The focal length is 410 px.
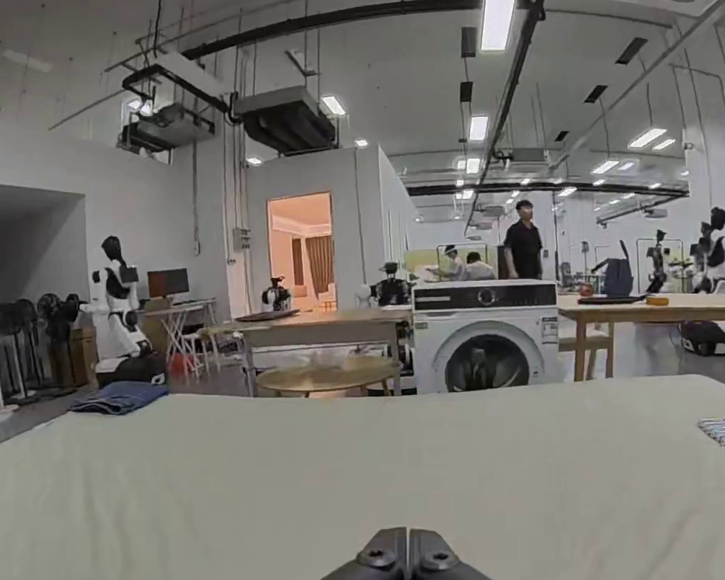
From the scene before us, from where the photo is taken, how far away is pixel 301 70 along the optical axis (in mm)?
7521

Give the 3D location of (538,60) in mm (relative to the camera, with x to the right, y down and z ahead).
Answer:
(3399, -4841, 7117)

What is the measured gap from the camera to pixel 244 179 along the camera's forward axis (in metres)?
6.900

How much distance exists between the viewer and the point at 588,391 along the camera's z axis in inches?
37.86

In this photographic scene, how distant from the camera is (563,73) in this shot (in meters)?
7.434

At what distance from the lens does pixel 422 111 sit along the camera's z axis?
8.957m

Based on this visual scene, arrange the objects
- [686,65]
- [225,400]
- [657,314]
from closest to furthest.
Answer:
[225,400], [657,314], [686,65]

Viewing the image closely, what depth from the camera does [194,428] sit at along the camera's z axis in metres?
0.939

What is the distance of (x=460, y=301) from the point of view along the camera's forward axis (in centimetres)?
157.9

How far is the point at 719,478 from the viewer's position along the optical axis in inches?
17.05

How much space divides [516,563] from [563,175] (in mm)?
9342

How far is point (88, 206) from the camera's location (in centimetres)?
456.6

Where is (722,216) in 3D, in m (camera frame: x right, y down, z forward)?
(3.678, -0.943, 3.138)

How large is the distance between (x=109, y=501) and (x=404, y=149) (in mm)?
9444

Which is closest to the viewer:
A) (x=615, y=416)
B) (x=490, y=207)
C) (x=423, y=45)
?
(x=615, y=416)

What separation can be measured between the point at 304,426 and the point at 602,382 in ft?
2.740

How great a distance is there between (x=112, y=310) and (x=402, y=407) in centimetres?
366.9

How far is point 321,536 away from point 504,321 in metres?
1.250

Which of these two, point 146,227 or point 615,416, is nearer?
point 615,416

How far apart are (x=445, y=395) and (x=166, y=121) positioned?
576.9cm

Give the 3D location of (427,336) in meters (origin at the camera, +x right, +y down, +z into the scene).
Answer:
(0.260, 0.185, 1.613)

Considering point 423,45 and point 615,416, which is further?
point 423,45

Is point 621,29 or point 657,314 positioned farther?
point 621,29
